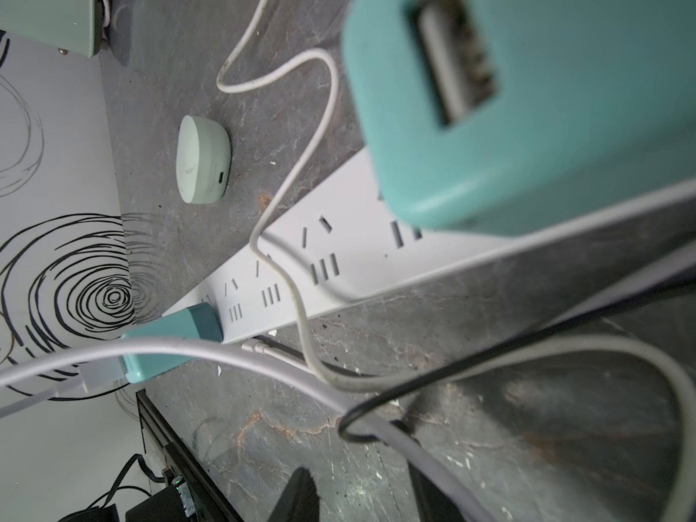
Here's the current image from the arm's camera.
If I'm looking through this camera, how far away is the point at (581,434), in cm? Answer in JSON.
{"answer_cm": 8}
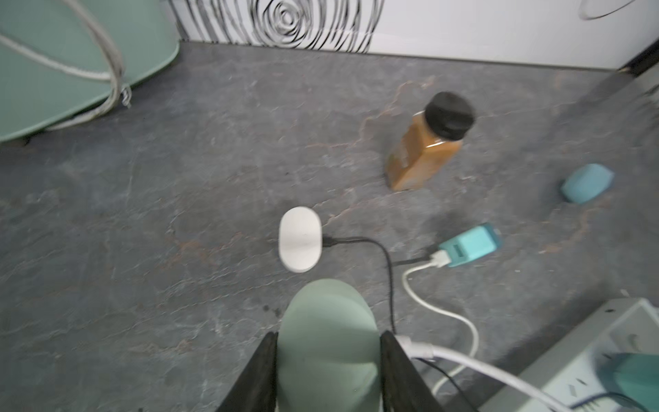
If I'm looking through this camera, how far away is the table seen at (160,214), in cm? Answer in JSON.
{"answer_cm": 23}
